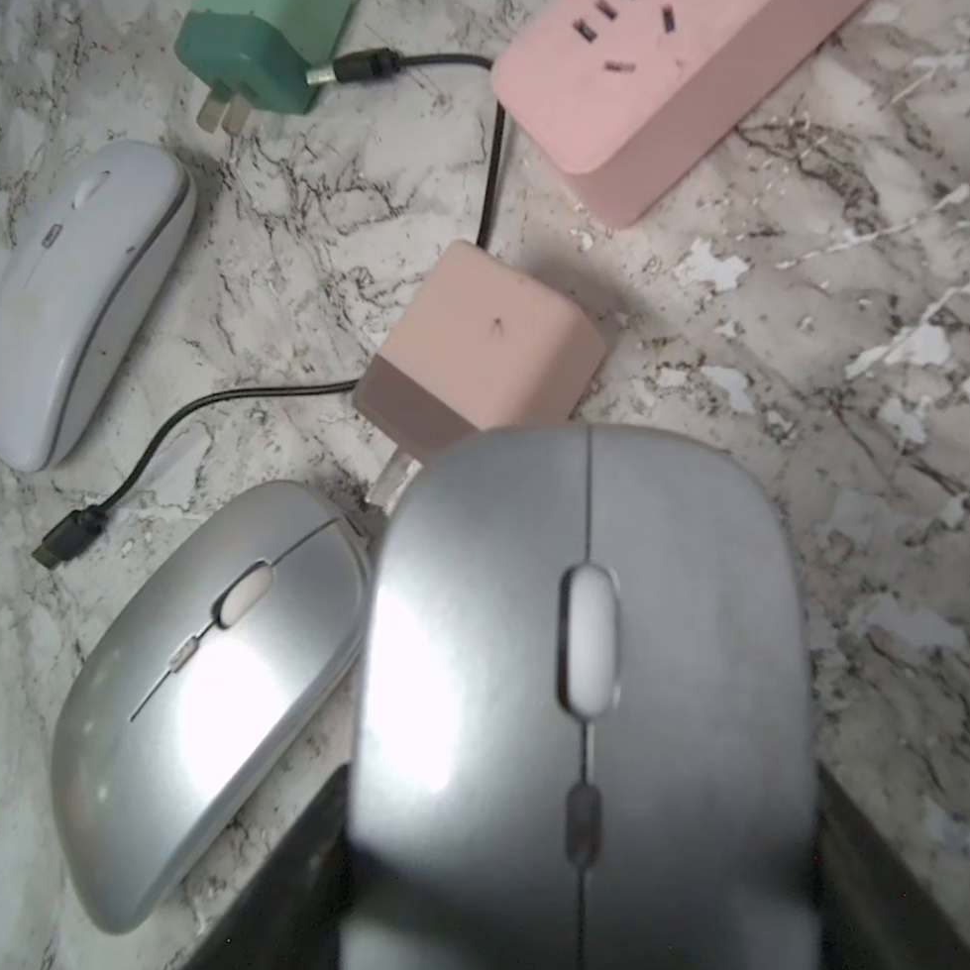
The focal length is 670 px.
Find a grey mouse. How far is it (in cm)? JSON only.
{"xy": [584, 640], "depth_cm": 7.5}
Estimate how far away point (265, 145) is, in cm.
22.7
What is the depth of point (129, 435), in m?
0.217
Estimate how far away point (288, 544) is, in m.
0.162
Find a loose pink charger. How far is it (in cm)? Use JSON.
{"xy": [481, 353], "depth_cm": 14.3}
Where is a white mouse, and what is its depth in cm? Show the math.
Position in the image: (78, 300)
Endpoints: (8, 267), (136, 333)
Span in pixels = √((136 − 8)² + (333 − 267)²) = 144 px
Actual span ≈ 4.7 cm
Depth = focal length × actual span ÷ span in pixels = 670 × 4.7 ÷ 144 = 21.9 cm
